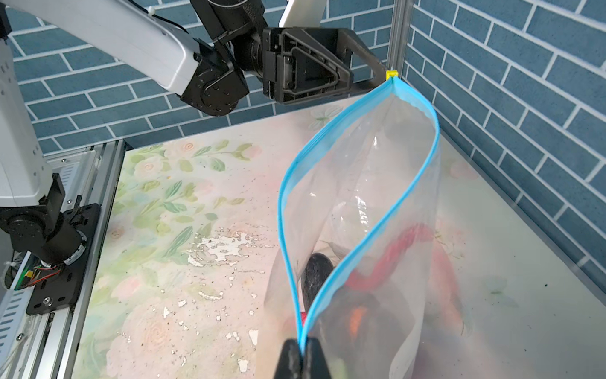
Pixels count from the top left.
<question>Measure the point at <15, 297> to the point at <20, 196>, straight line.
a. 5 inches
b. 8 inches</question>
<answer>b</answer>
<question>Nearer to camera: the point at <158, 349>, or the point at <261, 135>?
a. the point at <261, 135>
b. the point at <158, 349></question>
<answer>b</answer>
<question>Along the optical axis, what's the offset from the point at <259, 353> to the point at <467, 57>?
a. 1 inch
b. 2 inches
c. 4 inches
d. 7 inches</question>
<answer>d</answer>
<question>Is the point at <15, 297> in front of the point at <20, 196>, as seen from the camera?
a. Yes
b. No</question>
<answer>b</answer>
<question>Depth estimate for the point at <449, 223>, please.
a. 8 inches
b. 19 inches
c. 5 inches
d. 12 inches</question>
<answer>b</answer>
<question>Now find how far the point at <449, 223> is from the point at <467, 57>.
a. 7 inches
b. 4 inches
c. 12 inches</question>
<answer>c</answer>
